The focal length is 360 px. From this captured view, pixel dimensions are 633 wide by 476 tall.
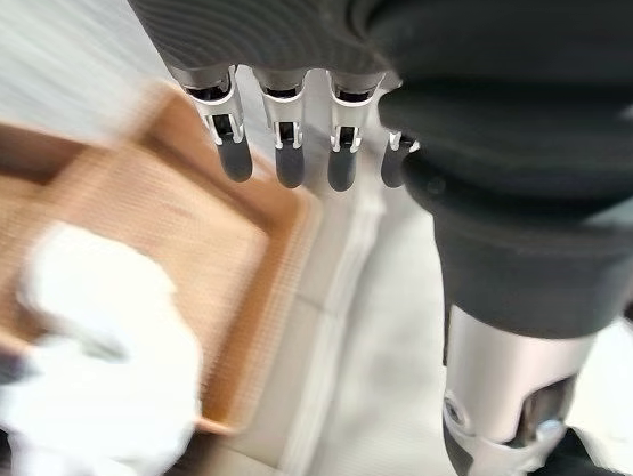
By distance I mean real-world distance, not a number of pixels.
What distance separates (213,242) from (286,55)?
1.686ft

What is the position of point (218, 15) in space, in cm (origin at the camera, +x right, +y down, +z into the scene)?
(-2.0, -4.4, 7.3)

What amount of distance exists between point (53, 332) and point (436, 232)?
40.4cm

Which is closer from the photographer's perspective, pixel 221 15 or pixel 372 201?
pixel 221 15

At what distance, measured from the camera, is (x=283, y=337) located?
47.8 cm

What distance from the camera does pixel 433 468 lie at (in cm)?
34.1

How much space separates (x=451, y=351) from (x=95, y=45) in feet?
2.834

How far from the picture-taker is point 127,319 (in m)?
0.344

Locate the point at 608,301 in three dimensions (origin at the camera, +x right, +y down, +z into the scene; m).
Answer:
(0.044, 0.010, 0.054)

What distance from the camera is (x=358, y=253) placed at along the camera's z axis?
23.48 inches

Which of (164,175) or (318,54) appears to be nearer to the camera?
(318,54)

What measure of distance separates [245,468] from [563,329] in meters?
0.423

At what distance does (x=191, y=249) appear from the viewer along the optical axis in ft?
1.775

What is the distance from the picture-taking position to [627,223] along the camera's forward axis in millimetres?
47

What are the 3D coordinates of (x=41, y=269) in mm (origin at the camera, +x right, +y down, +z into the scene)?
(-273, 32, 345)

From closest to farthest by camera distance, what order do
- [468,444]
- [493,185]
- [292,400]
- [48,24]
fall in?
1. [493,185]
2. [468,444]
3. [292,400]
4. [48,24]

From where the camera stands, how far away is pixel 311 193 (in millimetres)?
658

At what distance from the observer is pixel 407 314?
466 mm

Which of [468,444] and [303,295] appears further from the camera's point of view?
[303,295]

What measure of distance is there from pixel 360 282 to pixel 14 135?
512mm

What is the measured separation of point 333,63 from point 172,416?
362 millimetres

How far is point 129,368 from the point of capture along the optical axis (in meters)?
0.311

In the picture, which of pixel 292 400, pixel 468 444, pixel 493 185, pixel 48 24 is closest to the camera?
pixel 493 185
